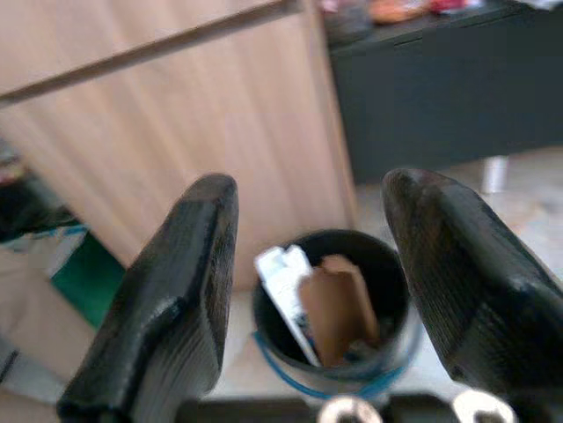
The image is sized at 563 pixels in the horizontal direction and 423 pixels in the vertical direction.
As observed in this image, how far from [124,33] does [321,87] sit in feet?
1.007

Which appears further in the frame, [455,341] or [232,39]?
[232,39]

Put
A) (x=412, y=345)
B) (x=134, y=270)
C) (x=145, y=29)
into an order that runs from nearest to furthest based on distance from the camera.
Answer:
(x=134, y=270)
(x=145, y=29)
(x=412, y=345)

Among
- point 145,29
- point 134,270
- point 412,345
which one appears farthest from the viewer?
point 412,345

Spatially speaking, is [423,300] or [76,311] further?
[76,311]

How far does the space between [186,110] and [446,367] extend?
60.1cm

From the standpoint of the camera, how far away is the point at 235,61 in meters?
0.549

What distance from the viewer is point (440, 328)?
0.072 m

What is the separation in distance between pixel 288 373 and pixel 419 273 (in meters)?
0.695

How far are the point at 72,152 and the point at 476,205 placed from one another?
743mm

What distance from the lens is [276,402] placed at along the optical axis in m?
0.055

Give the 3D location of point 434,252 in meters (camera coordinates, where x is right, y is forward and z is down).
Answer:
(0.032, 0.072, 0.010)

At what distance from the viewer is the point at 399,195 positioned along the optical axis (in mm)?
88

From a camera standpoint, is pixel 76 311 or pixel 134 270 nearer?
pixel 134 270

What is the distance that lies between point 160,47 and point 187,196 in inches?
21.40

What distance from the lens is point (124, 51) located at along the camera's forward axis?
0.541 metres

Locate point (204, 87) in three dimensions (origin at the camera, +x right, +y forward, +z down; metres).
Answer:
(-0.121, 0.578, -0.190)

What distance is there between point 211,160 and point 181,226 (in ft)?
2.065

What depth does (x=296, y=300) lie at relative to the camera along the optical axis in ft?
2.446

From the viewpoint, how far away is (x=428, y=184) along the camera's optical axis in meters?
0.077

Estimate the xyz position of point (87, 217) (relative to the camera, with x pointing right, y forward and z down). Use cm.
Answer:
(-42.8, 79.4, 2.8)

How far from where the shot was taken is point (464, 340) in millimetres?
65

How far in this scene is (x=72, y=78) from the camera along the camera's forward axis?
575 millimetres
